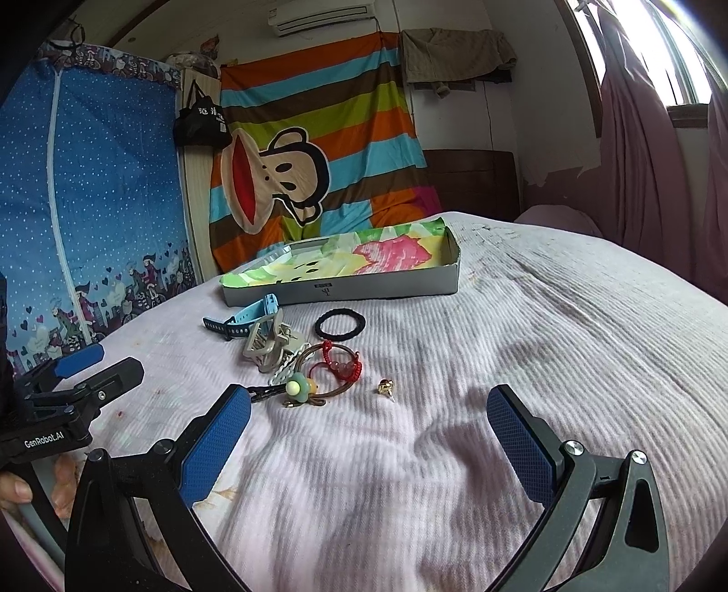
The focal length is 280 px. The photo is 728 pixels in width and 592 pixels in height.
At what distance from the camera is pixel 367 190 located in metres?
1.47

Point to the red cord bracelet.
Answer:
[341,364]

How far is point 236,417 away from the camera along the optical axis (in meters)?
0.10

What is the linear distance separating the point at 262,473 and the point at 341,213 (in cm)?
143.4

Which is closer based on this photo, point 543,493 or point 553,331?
point 543,493

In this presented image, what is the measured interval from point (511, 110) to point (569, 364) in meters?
2.04

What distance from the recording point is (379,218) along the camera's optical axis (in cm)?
140.5

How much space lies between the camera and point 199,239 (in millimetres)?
1328

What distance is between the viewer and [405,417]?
19.3cm

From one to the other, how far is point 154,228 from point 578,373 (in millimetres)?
1352

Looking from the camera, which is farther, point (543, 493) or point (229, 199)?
point (229, 199)

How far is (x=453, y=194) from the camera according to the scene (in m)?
1.61

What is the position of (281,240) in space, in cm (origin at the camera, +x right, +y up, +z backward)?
(-44.7, 35.5, -141.6)

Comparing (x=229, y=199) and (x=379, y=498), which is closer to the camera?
(x=379, y=498)

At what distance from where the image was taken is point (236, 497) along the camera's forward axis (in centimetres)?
12.8

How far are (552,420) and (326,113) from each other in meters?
1.90

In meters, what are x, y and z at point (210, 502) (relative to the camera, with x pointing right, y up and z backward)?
(-0.097, -0.122, -0.123)

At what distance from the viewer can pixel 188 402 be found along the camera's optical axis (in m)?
0.20
